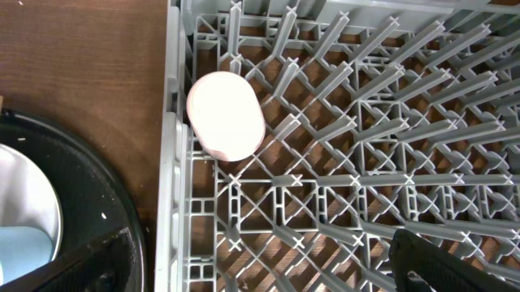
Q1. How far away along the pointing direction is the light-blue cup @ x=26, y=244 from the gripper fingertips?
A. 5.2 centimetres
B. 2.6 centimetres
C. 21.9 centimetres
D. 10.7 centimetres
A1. D

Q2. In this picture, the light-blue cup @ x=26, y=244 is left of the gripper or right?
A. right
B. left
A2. B

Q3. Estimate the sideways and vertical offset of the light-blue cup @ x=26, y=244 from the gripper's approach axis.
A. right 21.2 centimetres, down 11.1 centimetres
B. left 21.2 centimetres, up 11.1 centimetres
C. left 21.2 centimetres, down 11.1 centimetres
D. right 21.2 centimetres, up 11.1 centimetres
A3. C

